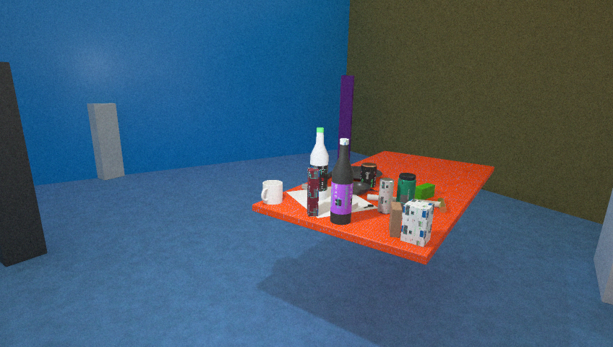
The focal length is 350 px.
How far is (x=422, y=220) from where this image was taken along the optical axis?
1074 mm

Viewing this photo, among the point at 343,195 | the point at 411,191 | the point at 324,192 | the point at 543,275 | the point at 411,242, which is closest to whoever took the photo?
the point at 411,242

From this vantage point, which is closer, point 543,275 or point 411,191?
point 411,191

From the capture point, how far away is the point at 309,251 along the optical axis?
7.711 ft

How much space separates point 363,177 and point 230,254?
111.5cm

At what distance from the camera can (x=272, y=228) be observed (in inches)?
105.97

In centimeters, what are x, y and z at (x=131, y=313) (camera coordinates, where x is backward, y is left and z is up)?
(-171.1, 85.7, -68.4)

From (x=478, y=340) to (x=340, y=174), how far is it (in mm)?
1073

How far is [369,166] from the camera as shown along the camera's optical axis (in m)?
1.619

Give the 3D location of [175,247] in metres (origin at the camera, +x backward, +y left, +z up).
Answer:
(-2.361, 0.885, -0.500)

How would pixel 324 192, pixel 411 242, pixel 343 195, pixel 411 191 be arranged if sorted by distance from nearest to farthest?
pixel 411 242 → pixel 343 195 → pixel 411 191 → pixel 324 192

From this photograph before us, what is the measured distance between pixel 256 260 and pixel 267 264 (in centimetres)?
8.9

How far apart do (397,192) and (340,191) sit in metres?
0.286

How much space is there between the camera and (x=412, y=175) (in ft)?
4.409

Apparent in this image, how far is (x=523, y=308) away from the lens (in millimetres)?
1810

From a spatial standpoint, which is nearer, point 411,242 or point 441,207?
point 411,242

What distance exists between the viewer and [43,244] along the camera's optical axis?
222.5cm

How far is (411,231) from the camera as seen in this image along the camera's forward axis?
1102mm

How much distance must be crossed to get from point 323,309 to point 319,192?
0.678 meters

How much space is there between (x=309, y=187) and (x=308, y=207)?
0.082 metres

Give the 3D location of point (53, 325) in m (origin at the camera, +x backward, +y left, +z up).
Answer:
(-1.618, 1.168, -0.703)

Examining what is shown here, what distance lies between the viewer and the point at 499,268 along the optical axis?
2.185 meters
